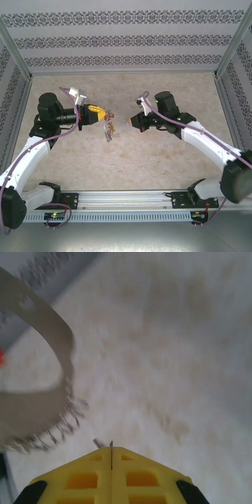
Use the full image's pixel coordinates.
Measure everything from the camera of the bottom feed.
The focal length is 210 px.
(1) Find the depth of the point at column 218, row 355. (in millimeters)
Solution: About 315 millimeters
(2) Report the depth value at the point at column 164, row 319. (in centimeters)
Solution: About 39.1 centimeters
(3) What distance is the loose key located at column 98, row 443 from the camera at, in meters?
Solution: About 0.330 meters
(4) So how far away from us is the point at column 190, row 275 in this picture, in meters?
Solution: About 0.413 meters
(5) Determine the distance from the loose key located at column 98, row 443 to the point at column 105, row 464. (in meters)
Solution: About 0.270 meters
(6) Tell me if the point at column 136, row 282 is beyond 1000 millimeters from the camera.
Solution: No
